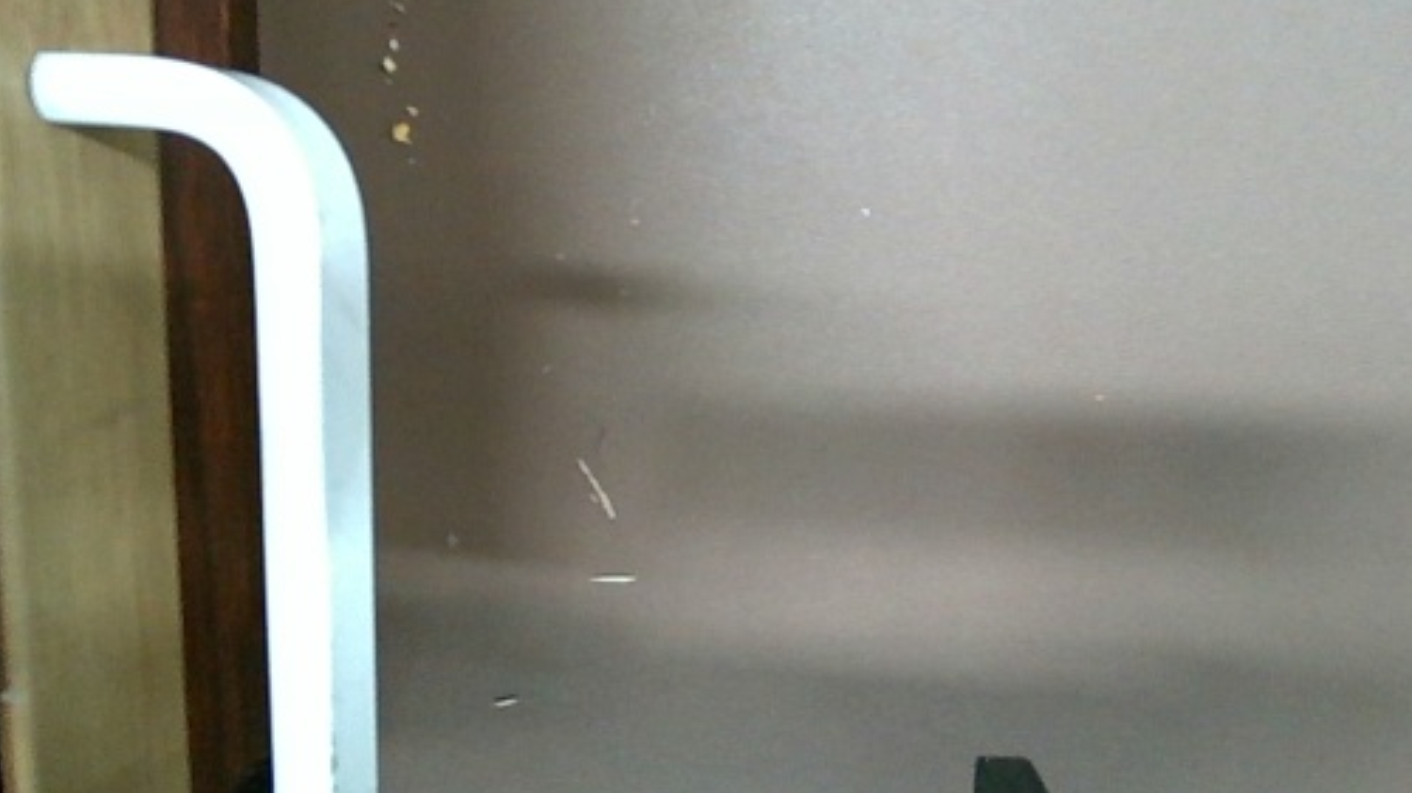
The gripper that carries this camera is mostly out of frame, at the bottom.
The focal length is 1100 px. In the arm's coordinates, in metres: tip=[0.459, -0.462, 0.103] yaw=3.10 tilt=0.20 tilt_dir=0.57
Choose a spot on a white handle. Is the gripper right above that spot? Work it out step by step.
White handle: pixel (292, 170)
Spot straight below the gripper: (755, 526)
Offset right in the picture ≈ -0.031 m
Offset up in the picture ≈ 0.091 m
Picture right, in the arm's axes = (cos(yaw), sin(yaw)) = (cos(3.10), sin(3.10)) = (-0.999, 0.042)
Picture up, in the arm's axes = (-sin(yaw), cos(yaw)) = (-0.042, -0.999)
Move = offset right * picture right + offset up * picture up = -0.031 * (-0.999, 0.042) + 0.091 * (-0.042, -0.999) = (0.027, -0.092) m
Target = tip + move = (0.459, -0.462) + (0.027, -0.092) = (0.486, -0.554) m
Distance to move = sqrt(0.027^2 + (-0.092)^2) = 0.096 m
Lined up (within 0.02 m)? 0.096 >= 0.02, so no
